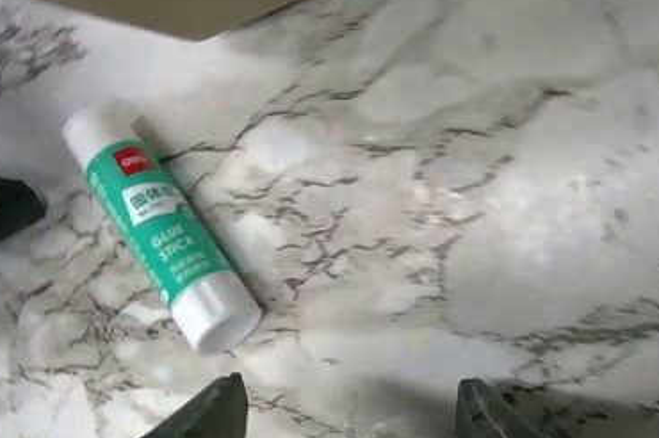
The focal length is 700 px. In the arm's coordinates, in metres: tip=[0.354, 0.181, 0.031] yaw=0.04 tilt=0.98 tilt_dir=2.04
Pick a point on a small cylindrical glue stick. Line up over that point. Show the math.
Small cylindrical glue stick: pixel (216, 314)
Where the gripper would land: (392, 387)
Gap right in the picture ≈ -0.040 m
Gap up in the picture ≈ 0.018 m
Picture right, in the arm's axes = (cos(yaw), sin(yaw)) = (cos(0.04), sin(0.04)) = (0.999, 0.040)
Picture up, in the arm's axes = (-sin(yaw), cos(yaw)) = (-0.040, 0.999)
Move = gap right * picture right + gap up * picture up = -0.040 * (0.999, 0.040) + 0.018 * (-0.040, 0.999) = (-0.041, 0.016) m
Target = tip + move = (0.354, 0.181) + (-0.041, 0.016) = (0.313, 0.197) m
Distance to move = sqrt((-0.041)^2 + 0.016^2) = 0.044 m
Lined up to begin with (within 0.02 m)? 0.044 >= 0.02, so no
